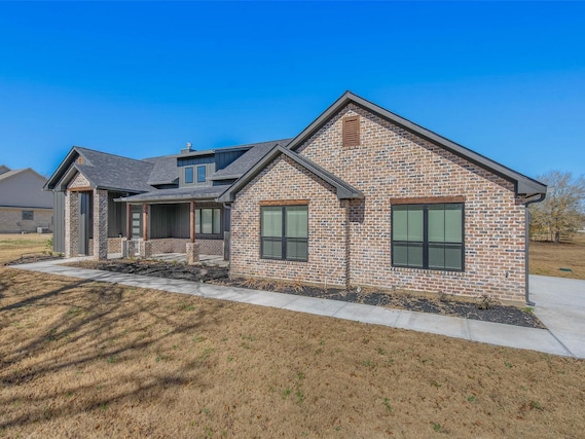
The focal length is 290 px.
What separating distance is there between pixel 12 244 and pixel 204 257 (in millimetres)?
19707

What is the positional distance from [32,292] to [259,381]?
9.10m

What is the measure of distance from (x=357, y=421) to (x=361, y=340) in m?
2.28

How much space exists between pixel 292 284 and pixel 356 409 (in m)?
6.51

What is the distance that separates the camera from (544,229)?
118 feet

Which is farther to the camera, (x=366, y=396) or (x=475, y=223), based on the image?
(x=475, y=223)

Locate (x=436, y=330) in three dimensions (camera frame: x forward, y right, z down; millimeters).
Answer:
(6371, 3105, 2393)

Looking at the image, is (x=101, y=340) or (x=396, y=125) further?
(x=396, y=125)

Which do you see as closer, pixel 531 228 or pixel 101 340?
pixel 101 340

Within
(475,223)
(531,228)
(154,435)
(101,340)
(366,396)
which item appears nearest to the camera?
(154,435)

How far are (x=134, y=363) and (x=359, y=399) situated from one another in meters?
3.69

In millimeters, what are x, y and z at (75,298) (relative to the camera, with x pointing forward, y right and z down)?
(8479, -6320, 2305)

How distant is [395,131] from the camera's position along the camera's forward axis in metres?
9.69

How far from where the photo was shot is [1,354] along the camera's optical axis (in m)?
5.24

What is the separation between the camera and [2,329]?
6330 mm

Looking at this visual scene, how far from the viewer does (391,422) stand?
3.61 m

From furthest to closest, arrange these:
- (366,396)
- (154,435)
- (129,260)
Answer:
(129,260)
(366,396)
(154,435)

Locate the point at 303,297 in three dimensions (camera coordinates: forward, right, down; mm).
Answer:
(8912, 344, 2368)

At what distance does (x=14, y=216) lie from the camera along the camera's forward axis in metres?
39.7

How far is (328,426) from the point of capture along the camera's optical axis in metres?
3.53

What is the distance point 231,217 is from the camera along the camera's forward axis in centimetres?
1164

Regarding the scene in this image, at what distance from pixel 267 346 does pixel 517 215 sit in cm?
755

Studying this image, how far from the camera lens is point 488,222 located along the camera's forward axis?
840cm
